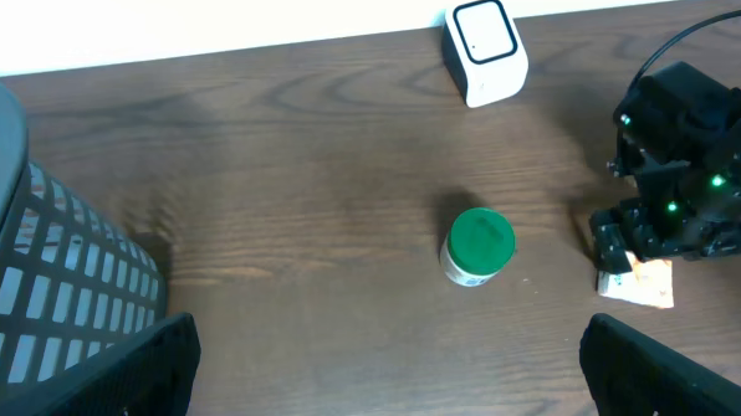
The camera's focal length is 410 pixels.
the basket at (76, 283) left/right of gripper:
left
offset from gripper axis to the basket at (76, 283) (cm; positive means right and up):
[-22.4, -11.4]
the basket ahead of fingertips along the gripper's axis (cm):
15.9
